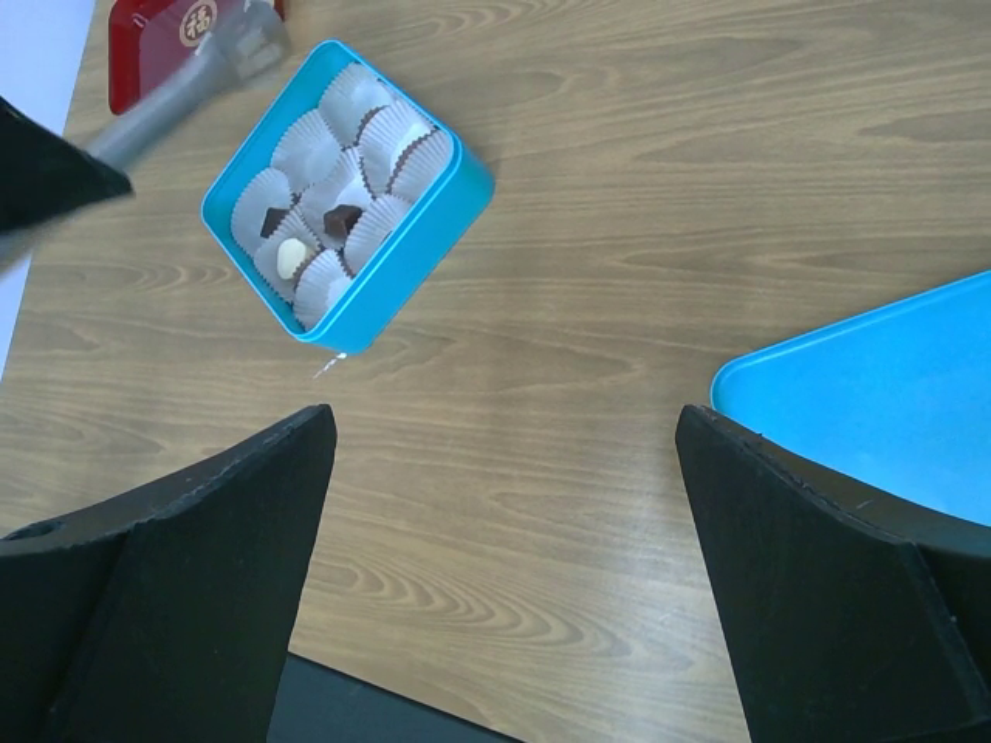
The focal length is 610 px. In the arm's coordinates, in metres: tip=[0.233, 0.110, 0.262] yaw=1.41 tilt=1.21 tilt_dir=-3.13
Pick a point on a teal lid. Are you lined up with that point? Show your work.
Teal lid: pixel (867, 389)
Going straight down, the gripper lands at: (663, 506)
Error right in the image ≈ 0.112 m
Error up in the image ≈ 0.056 m
Image right, in the arm's axes = (cos(yaw), sin(yaw)) = (cos(1.41), sin(1.41)) = (0.160, 0.987)
Image up, in the arm's axes = (-sin(yaw), cos(yaw)) = (-0.987, 0.160)
Move = error right · image right + error up · image up = 0.112 · (0.160, 0.987) + 0.056 · (-0.987, 0.160) = (-0.037, 0.120) m
New position = tip + move = (0.233, 0.110) + (-0.037, 0.120) = (0.196, 0.230) m
Distance to move = √((-0.037)² + 0.120²) = 0.126 m
Lined up (within 0.02 m)? 0.126 ≥ 0.02, so no
